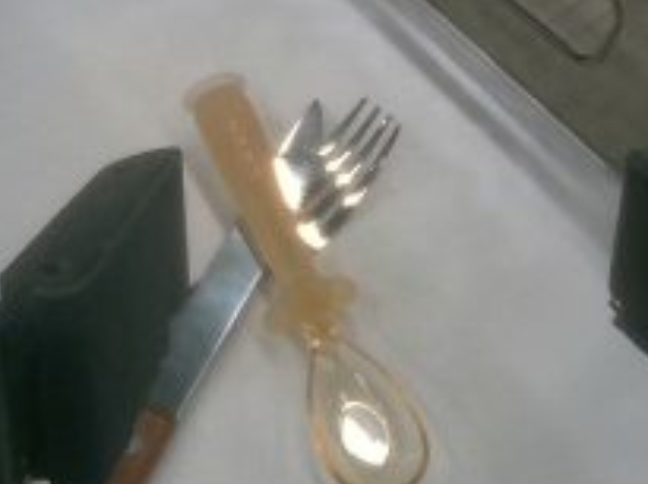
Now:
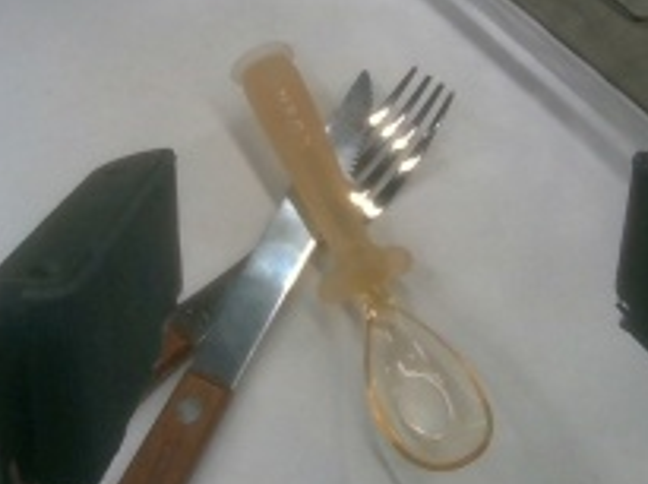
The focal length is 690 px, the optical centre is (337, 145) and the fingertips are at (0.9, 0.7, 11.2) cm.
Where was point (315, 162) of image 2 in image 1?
[263, 194]
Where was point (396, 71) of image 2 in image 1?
[347, 100]
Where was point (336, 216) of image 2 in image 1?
[283, 247]
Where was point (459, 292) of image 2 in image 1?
[404, 320]
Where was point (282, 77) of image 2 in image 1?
[234, 108]
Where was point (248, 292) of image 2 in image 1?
[195, 321]
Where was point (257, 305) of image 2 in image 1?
[204, 333]
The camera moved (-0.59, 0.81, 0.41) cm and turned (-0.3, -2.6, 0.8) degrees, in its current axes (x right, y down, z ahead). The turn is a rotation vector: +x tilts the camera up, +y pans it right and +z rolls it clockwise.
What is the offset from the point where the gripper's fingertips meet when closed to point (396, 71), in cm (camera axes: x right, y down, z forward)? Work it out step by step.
Match in image 1: (347, 100)
Lens distortion: small
Without the rotation = (347, 100) rotated by (0.3, 2.6, -0.8) degrees = (378, 96)
Disparity in y = 96 - 71 = 25 px
Pixels from centre = 96 - 145 = -49 px
Depth = (focal length * move down - pixels from centre * move ahead) / disparity = (690 * 0.81 - (-49) * 0.41) / 25 = (558.9 - (-20.09)) / 25 = 578.99 / 25 = 23.2 cm
Right of the camera = (x - centre x) * depth / focal length = (396 - 337) * 23.2 / 690 = 2.0 cm
Down from the camera = (y - centre y) * depth / focal length = (71 - 145) * 23.2 / 690 = -2.5 cm
From the fingertips = (right, down, depth) - fingertips = (2.0, -2.5, 23.2) - (0.9, 0.7, 11.2) = (1.1, -3.2, 12.0) cm
Between the fingers? no
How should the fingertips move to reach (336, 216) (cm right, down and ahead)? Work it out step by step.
Match in image 1: (283, 247)
Lens distortion: small
Without the rotation = (283, 247) rotated by (0.3, 2.6, -0.8) degrees = (316, 244)
Disparity in y = 244 - 216 = 28 px
Pixels from centre = 244 - 145 = 99 px
Depth = (focal length * move down - pixels from centre * move ahead) / disparity = (690 * 0.81 - 99 * 0.41) / 28 = (558.9 - 40.59) / 28 = 518.31 / 28 = 18.5 cm
Right of the camera = (x - centre x) * depth / focal length = (336 - 337) * 18.5 / 690 = 0.0 cm
Down from the camera = (y - centre y) * depth / focal length = (216 - 145) * 18.5 / 690 = 1.9 cm
From the fingertips = (right, down, depth) - fingertips = (0.0, 1.9, 18.5) - (0.9, 0.7, 11.2) = (-0.9, 1.2, 7.3) cm
Between the fingers? no
